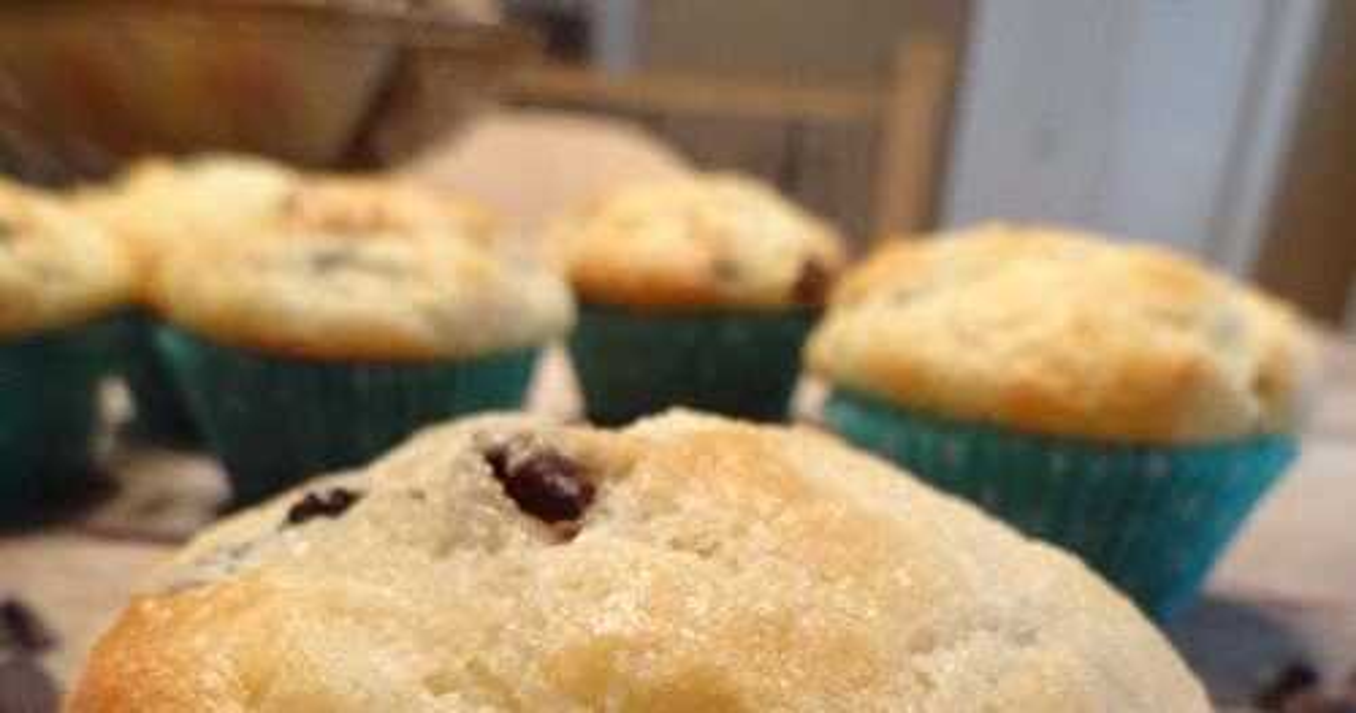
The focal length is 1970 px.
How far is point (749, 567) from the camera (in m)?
0.183
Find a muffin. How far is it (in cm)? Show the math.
Position in the image: (1069, 389)
Opposite edges: (831, 313), (1286, 459)
Apparent size = √((1286 − 831)² + (459 − 313)²) = 478 px
Actual size ≈ 6.3 cm
Distance from the camera = focal length × actual size ÷ apparent size = 1970 × 6.3 ÷ 478 = 26.0 cm
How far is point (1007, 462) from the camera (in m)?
0.258
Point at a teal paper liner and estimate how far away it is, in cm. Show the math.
Position in the image: (1086, 489)
Opposite edges: (825, 418), (1238, 527)
Apparent size = √((1238 − 825)² + (527 − 418)²) = 427 px
Actual size ≈ 5.7 cm
Distance from the camera = focal length × actual size ÷ apparent size = 1970 × 5.7 ÷ 427 = 26.3 cm
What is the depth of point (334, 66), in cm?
33.7
